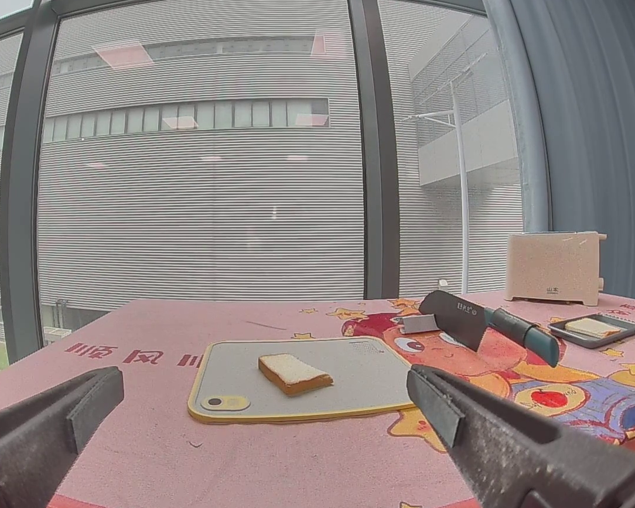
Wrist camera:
Looking at the surface at column 135, row 196 and the surface at column 447, row 252, the camera sits closer to the surface at column 135, row 196.
The segment joining the surface at column 312, row 143 and the surface at column 341, row 29 has a length of 20 inches.
The distance between the lens and the surface at column 91, row 252 is 40 inches.
Measured from the camera, the surface at column 102, row 34 is 36 inches away.
